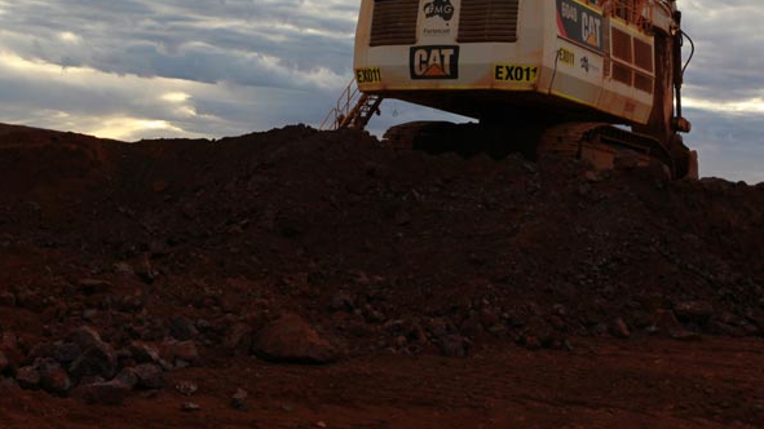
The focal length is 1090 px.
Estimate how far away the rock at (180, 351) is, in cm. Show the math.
Edges: (158, 353), (198, 353)
Physical span ≈ 36.6 cm
Apparent span = 198 − 158 = 40 px
Depth = focal length × physical span / apparent span = 1090 × 36.6 / 40 = 997.4 cm
